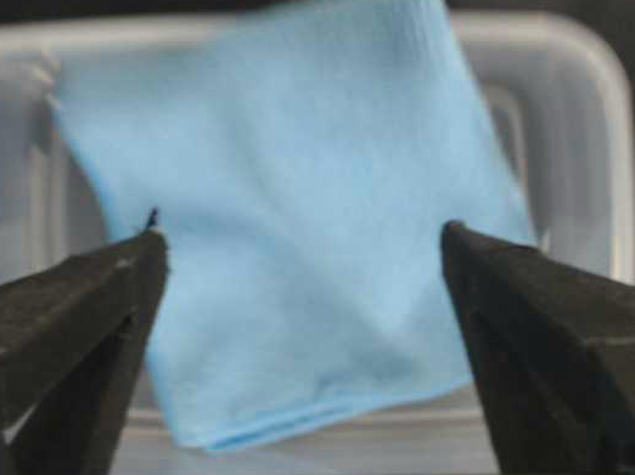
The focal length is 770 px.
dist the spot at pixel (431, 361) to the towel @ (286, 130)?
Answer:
9.3 cm
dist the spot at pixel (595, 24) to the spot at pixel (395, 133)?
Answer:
8.5 cm
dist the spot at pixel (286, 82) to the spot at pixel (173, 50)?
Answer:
4.0 cm
